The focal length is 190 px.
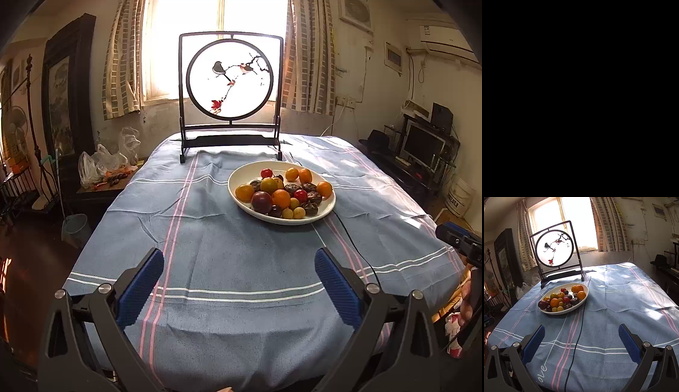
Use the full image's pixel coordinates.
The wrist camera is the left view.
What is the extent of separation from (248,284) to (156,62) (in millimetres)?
1563

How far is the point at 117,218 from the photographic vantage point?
343 mm

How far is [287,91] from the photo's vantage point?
1.068m

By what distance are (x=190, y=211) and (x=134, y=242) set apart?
135 millimetres

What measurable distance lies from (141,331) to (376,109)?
1.943 m

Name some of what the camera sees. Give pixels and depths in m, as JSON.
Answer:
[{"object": "round bird-painted screen", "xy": [230, 91], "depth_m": 0.557}, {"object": "white plate", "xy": [243, 177], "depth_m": 0.478}, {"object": "dark red plum", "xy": [261, 202], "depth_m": 0.369}]

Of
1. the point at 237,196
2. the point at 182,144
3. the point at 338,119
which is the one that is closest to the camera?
the point at 237,196

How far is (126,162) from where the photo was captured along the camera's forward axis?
108.2cm

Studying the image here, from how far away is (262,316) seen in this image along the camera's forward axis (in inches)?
8.16

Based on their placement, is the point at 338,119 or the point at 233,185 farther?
the point at 338,119

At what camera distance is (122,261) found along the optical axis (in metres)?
0.262

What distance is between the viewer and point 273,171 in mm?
514

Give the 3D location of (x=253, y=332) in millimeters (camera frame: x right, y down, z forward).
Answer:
(18, 159, 178)

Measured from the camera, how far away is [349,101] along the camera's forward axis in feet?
3.862

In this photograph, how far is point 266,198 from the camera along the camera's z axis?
37.0 cm

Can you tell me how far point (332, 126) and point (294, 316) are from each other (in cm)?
147.1

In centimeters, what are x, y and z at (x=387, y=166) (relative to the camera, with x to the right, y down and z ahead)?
(107.8, -23.4, 101.6)

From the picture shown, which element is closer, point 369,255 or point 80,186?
point 369,255
